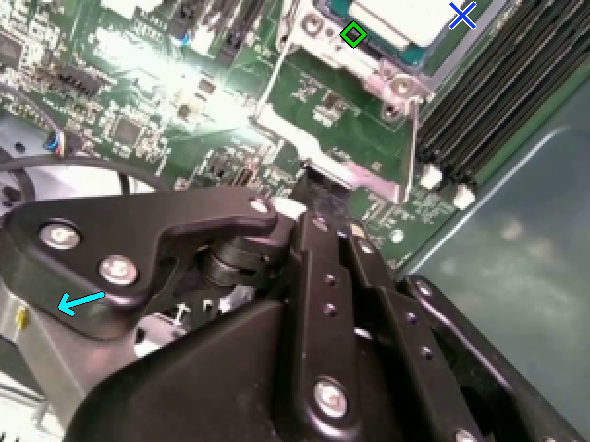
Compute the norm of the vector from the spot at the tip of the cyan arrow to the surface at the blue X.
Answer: 176mm
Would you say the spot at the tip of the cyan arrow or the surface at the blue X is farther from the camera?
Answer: the surface at the blue X
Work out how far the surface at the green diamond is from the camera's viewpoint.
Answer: 170mm
